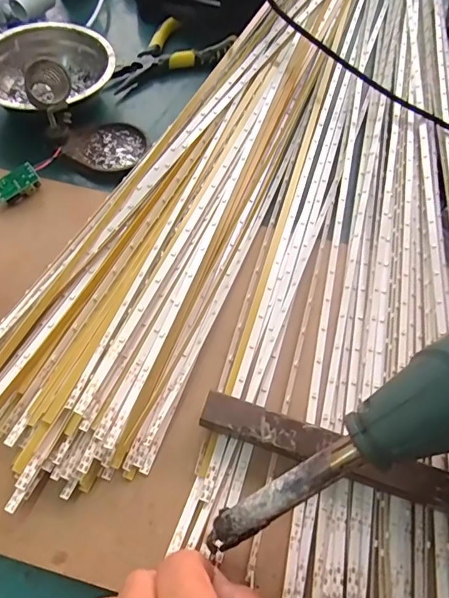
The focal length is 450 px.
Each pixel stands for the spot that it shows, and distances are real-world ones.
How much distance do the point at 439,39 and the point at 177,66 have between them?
28.2 cm

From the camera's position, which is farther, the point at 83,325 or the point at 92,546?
the point at 83,325

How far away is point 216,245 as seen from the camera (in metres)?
0.342

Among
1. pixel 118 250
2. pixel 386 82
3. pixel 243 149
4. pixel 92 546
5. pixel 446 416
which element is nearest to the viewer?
pixel 446 416

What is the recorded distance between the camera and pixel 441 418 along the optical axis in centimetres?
18.1

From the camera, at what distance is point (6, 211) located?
35.9cm

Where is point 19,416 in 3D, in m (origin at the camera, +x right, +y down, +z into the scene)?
(-0.125, 0.072, 0.270)

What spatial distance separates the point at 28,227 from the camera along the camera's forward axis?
0.354 m

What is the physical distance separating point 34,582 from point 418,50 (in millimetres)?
553

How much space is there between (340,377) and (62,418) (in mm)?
179

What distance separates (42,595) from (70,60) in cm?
45.4

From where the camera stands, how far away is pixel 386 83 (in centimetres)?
45.5

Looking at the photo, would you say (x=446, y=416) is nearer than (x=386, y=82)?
Yes

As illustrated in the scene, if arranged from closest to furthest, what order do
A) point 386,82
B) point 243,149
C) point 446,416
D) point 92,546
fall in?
point 446,416, point 92,546, point 243,149, point 386,82

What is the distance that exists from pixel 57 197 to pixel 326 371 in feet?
0.853

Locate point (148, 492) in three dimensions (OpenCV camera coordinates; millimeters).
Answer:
(-44, 113, 259)

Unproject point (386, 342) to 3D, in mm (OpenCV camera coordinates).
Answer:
(113, 30, 316)

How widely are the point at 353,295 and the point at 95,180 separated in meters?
0.238

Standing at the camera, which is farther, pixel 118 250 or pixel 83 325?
pixel 118 250

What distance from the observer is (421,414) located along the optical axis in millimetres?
183

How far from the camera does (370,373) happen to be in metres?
0.304

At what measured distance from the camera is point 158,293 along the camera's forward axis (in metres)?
0.310

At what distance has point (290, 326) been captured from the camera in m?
0.318
